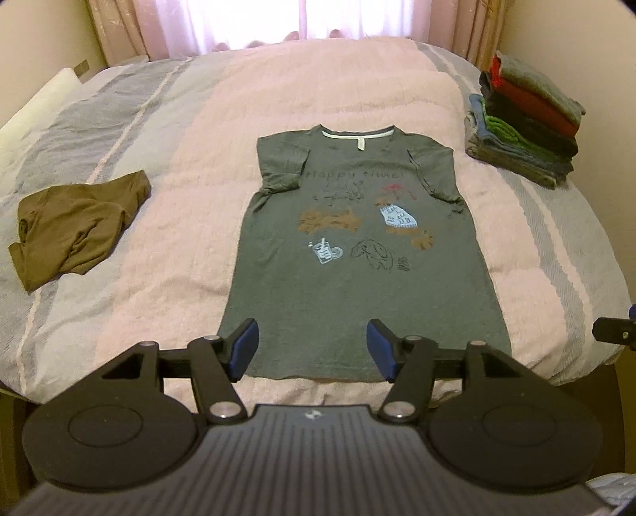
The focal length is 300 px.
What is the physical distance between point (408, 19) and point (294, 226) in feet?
6.12

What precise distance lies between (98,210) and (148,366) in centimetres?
71.9

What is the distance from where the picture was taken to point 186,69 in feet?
3.53

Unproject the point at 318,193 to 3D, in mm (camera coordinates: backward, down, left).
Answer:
(-605, -114, -12)

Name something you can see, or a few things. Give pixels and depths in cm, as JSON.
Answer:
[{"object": "soft matt cotton T-shirt", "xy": [357, 286], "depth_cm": 47.0}]

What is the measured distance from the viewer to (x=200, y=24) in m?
1.39

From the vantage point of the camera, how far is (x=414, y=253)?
0.50m

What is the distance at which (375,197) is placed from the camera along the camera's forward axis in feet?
1.92

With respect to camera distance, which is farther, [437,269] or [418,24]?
[418,24]

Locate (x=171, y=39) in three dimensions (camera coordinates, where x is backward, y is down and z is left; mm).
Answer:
(-1443, -1411, 958)

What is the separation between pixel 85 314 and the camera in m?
0.45

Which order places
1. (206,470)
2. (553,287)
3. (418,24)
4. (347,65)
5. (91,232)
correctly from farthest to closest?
(418,24)
(347,65)
(91,232)
(553,287)
(206,470)

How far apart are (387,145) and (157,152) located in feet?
2.10

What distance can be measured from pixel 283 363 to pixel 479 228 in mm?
457

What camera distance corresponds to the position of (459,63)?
3.324 ft

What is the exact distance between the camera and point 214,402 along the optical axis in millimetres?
62

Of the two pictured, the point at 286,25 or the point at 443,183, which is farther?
the point at 286,25

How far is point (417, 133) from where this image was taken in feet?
2.37
